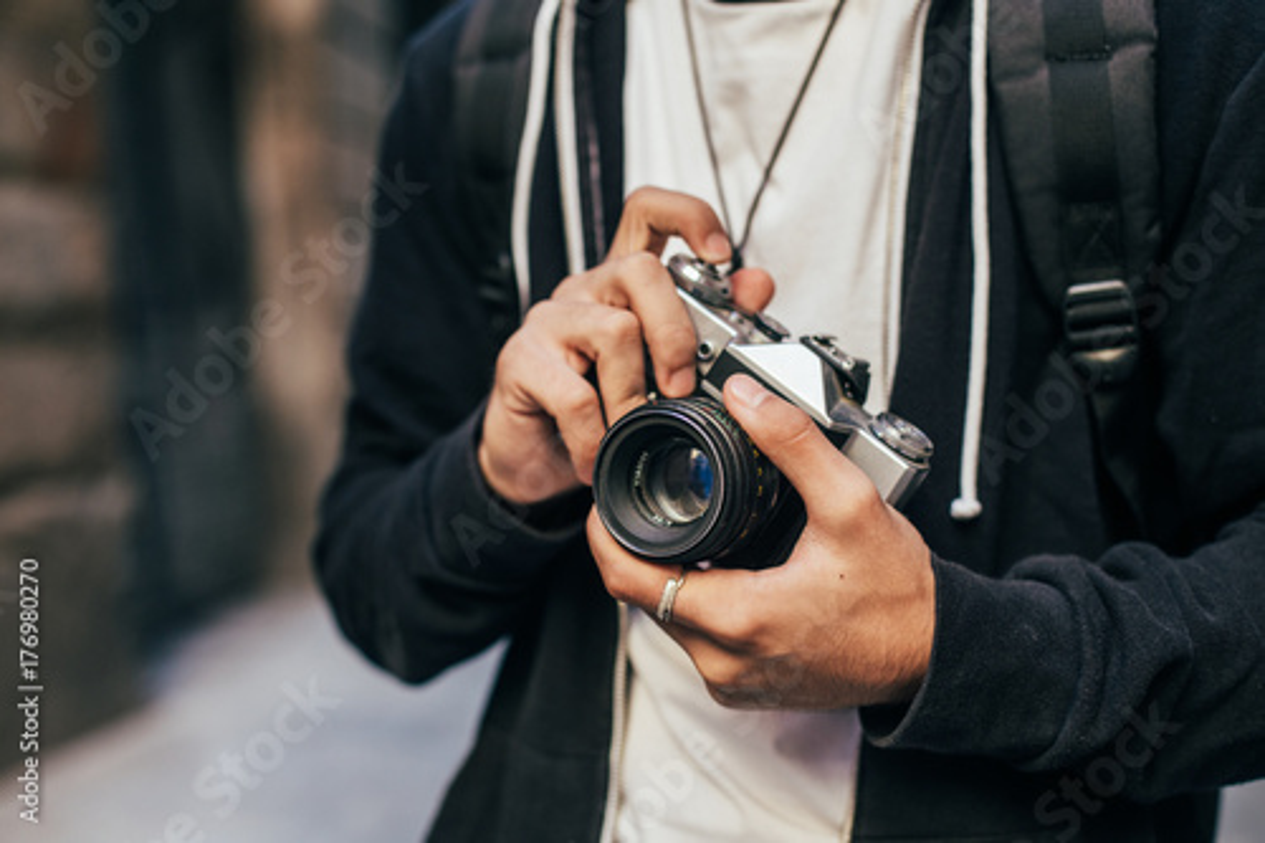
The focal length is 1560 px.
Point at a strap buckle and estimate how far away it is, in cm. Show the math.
Position in the image: (1101, 330)
Edges: (1094, 282), (1109, 380)
Apparent size = √((1109 - 1094)² + (380 - 282)²) = 99 px
Real size ≈ 3.6 cm
Distance from the camera = focal length × real size / apparent size = 1560 × 3.6 / 99 = 56.7 cm
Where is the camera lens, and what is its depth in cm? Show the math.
Position in the image: (681, 482)
Edges: (598, 462), (775, 502)
Apparent size = √((775 - 598)² + (502 - 462)²) = 181 px
Real size ≈ 6.4 cm
Distance from the camera = focal length × real size / apparent size = 1560 × 6.4 / 181 = 55.2 cm
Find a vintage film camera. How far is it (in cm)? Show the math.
Position in the image: (714, 459)
Edges: (603, 520), (866, 365)
Apparent size = √((866 - 603)² + (520 - 365)²) = 305 px
Real size ≈ 10.9 cm
Distance from the camera = focal length × real size / apparent size = 1560 × 10.9 / 305 = 55.8 cm
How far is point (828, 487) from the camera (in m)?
0.512
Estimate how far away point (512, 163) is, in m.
0.679
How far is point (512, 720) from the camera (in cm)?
66.0
